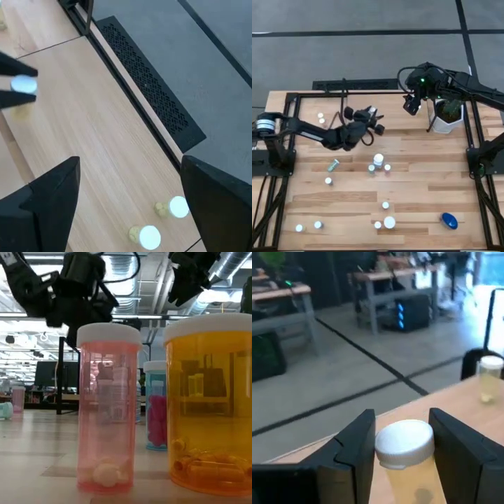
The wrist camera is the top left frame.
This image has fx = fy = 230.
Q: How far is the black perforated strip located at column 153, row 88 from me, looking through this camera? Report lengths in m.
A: 0.83 metres
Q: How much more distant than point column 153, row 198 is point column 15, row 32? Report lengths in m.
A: 0.10 metres
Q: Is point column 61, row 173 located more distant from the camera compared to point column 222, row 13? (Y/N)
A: N
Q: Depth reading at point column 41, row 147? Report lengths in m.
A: 0.34 metres
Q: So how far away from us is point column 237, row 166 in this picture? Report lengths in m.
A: 1.46 metres
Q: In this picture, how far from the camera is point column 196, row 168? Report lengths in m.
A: 0.09 metres
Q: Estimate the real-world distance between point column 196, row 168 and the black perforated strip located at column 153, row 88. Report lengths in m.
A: 0.76 metres
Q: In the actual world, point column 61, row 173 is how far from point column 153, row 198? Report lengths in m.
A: 0.29 metres
